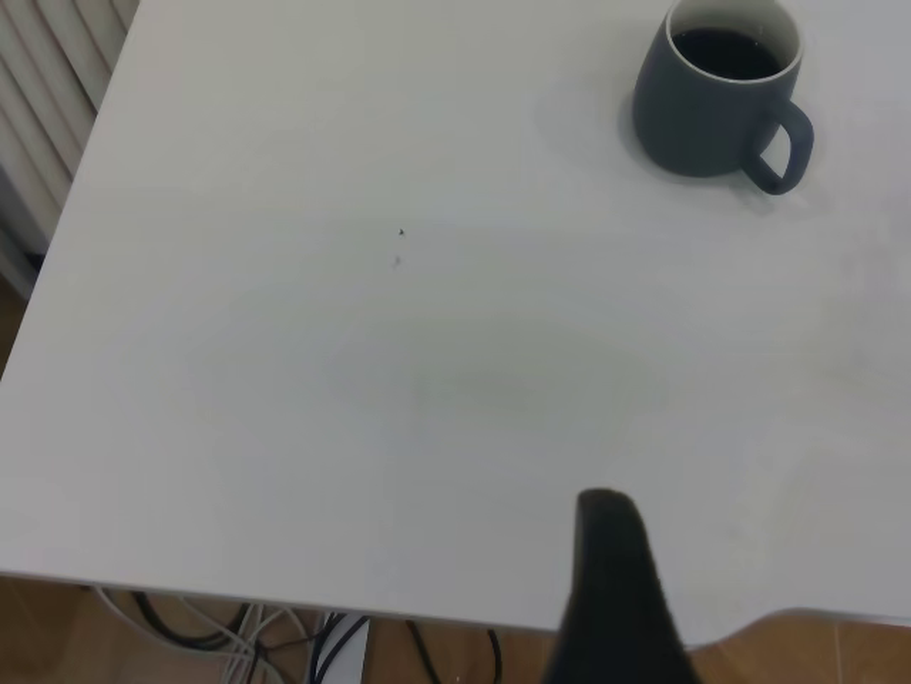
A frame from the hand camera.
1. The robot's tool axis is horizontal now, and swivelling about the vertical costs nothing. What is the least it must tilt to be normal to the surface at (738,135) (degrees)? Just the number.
2
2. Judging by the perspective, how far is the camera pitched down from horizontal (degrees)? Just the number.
63
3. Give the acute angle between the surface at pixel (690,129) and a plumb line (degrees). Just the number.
3
